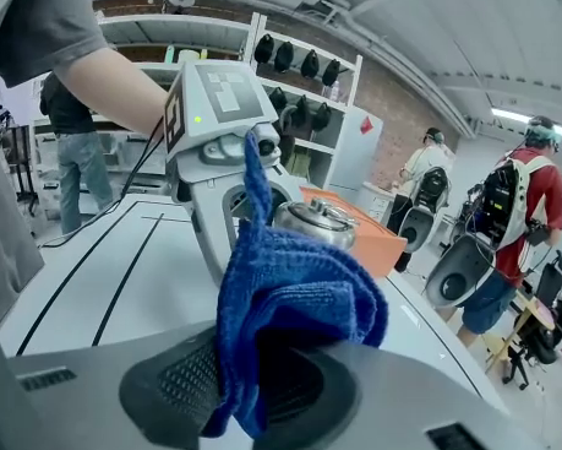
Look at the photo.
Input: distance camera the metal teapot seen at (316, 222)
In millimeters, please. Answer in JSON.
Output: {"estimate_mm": 113}
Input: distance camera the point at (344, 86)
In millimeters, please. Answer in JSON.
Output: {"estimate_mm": 1685}
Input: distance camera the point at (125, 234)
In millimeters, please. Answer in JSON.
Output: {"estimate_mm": 235}
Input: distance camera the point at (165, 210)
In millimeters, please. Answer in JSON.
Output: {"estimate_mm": 344}
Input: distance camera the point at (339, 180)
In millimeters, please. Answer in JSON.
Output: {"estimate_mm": 2062}
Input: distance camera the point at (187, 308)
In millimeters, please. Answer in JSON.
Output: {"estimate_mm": 171}
